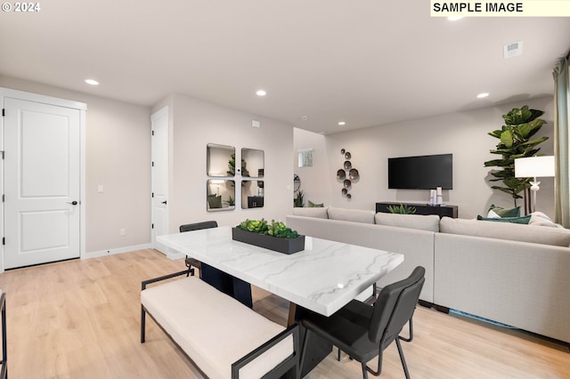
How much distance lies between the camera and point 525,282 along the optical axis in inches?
73.5

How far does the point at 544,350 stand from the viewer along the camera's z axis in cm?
177

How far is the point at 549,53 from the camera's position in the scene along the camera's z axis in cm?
264

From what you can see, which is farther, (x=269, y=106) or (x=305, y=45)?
(x=269, y=106)

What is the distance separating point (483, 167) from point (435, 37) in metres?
3.32

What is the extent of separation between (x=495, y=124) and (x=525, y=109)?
2.26 feet

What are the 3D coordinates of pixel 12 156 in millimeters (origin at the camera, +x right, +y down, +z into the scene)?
(-3589, -439, 3281)

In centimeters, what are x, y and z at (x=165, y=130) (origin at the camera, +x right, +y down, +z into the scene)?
(-194, -96, 403)

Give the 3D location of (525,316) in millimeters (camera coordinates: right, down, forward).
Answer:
(1814, 956, 1879)

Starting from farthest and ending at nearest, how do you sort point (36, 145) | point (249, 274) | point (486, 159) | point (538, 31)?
point (486, 159) → point (36, 145) → point (538, 31) → point (249, 274)

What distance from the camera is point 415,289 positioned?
1.14 m

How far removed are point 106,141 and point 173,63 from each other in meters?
2.07

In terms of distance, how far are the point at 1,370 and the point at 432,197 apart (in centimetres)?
580

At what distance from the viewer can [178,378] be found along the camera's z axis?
1.52m

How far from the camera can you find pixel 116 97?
156 inches

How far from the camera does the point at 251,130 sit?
4926 mm

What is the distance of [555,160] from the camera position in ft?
9.50

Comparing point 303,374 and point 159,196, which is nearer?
point 303,374

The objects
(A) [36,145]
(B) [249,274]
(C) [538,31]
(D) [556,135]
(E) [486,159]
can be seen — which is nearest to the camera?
(B) [249,274]

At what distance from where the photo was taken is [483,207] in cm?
461

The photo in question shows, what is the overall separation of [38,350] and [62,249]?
8.02 ft

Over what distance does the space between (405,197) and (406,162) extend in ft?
2.60

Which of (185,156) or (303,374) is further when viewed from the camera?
(185,156)
